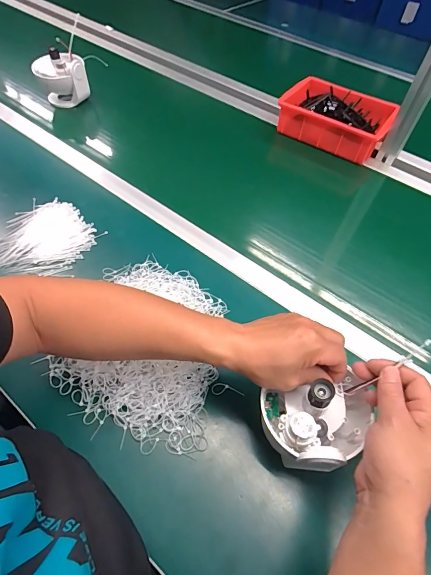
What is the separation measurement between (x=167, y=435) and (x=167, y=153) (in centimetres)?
83.9

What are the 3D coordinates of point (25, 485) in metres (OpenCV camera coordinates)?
(-0.142, 0.148, 0.249)

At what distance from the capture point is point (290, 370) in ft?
1.073

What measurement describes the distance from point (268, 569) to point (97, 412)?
0.814ft

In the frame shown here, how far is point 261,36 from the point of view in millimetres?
2060

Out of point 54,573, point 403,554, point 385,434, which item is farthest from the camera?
point 385,434

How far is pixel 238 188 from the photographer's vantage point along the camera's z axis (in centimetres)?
91.2

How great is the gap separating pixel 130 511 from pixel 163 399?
0.386ft

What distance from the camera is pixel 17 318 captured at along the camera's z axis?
0.319m

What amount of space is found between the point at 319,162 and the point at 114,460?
2.491 ft

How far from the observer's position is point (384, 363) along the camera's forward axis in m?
0.338

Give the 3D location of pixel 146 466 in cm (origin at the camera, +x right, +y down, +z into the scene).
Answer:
(-7.9, 20.5, 38.2)

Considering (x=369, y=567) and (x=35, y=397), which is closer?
(x=369, y=567)

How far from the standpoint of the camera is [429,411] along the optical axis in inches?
11.63

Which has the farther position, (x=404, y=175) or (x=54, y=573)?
(x=404, y=175)

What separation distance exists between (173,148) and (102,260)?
22.48 inches

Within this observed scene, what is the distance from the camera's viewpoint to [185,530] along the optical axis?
0.351m

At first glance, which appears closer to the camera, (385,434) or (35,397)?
(385,434)

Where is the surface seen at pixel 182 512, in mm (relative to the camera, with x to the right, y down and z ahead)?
(-35, 243, 361)

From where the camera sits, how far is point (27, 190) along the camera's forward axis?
0.633 metres

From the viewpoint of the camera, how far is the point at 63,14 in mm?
1232

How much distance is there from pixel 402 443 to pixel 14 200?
692 mm

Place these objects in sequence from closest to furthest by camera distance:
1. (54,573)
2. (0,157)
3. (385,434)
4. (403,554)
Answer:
(54,573) < (403,554) < (385,434) < (0,157)
